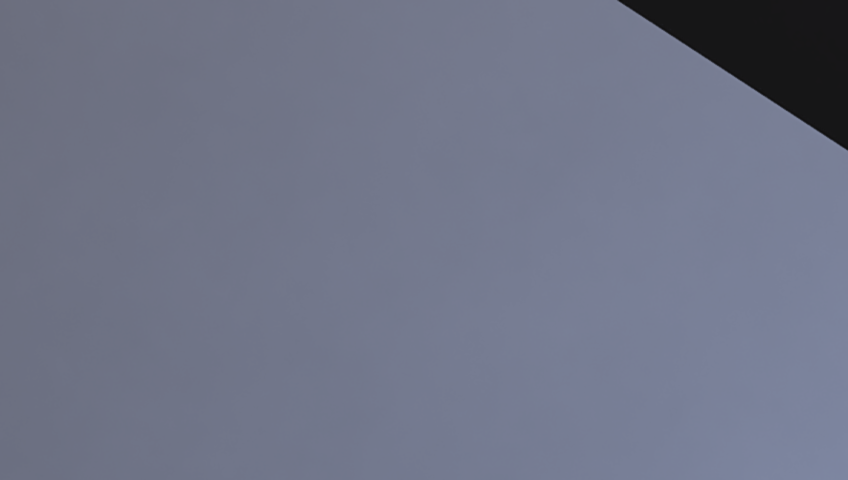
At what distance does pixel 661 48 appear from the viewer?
3.297 ft

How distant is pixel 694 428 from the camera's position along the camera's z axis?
0.974m

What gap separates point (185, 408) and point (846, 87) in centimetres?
65.5

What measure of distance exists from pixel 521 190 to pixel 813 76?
652 millimetres

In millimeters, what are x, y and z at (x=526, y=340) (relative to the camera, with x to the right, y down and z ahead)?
(34, 34, 981)

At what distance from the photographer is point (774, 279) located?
98.6cm

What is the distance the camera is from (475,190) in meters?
0.994

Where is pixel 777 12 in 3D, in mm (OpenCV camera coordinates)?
(41, -26, 338)

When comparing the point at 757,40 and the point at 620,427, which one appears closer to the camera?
the point at 757,40

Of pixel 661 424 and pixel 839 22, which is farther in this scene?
pixel 661 424

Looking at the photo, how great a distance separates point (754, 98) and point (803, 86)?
66.0 cm

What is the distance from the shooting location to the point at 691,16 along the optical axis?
35.0 centimetres

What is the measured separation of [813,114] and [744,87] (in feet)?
2.157

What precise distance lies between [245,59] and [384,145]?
57mm

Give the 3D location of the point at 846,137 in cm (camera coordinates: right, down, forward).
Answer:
(5.0, -1.2, 34.7)

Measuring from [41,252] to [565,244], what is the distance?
17.8 centimetres

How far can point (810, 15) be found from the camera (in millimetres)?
336

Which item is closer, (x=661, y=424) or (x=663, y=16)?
(x=663, y=16)

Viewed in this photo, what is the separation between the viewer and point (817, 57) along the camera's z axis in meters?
0.338

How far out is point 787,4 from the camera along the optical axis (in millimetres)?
337

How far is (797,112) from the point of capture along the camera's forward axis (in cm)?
35.3
